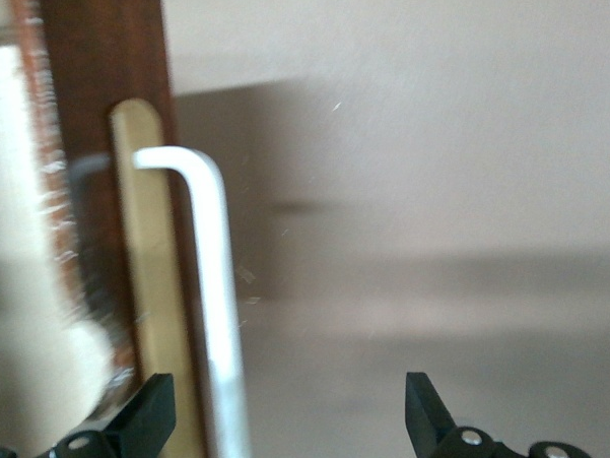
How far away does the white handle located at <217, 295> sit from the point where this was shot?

It's about 16.9 cm away.

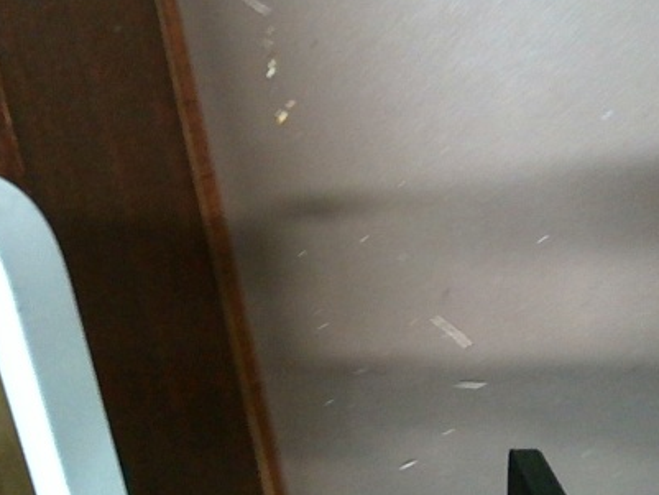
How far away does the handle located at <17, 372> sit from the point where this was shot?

It's about 12.0 cm away.

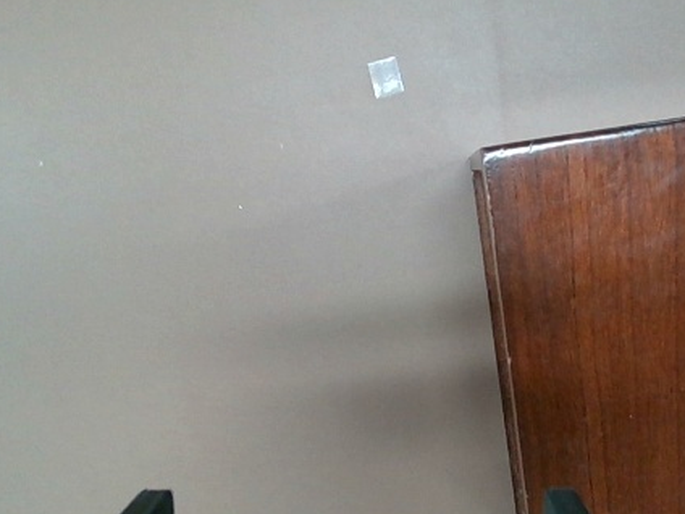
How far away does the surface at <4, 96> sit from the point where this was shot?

It's about 57.9 cm away.

